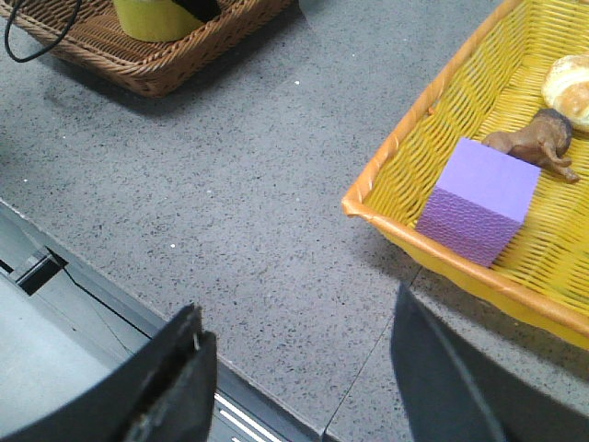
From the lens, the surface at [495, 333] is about 32 cm away.
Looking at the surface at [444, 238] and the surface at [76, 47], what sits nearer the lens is the surface at [444, 238].
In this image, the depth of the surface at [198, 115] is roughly 47 cm.
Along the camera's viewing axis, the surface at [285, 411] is 29 cm out.
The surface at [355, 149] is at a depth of 44 cm.
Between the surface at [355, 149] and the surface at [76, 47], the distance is 28 cm.
